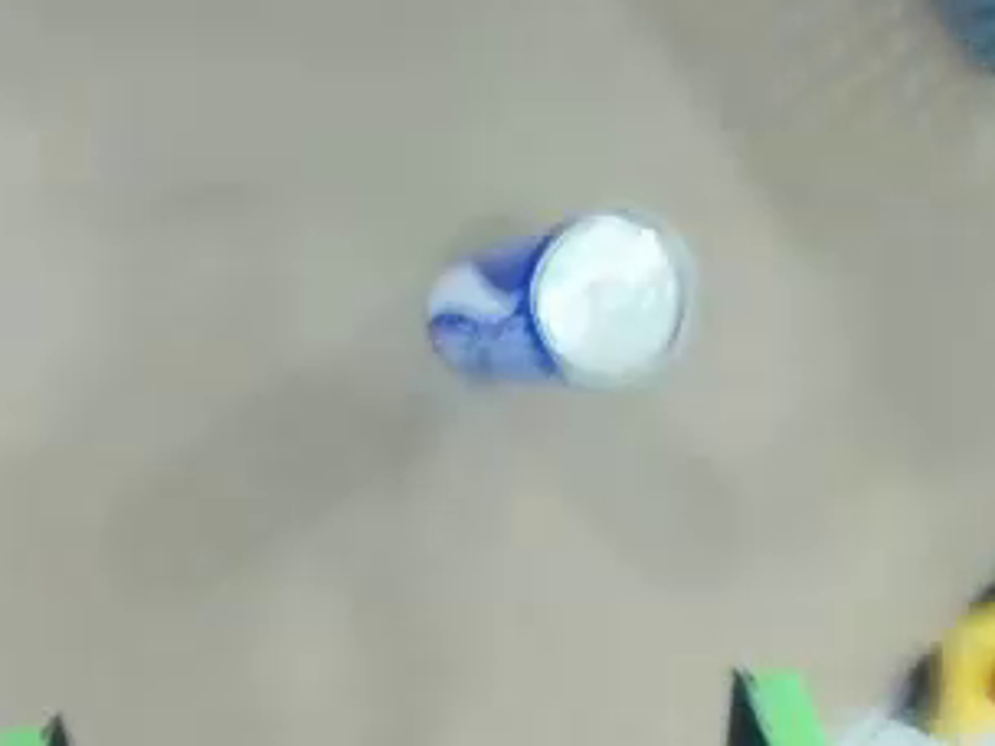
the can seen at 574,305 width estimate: 0.046 m
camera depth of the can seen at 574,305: 0.344 m
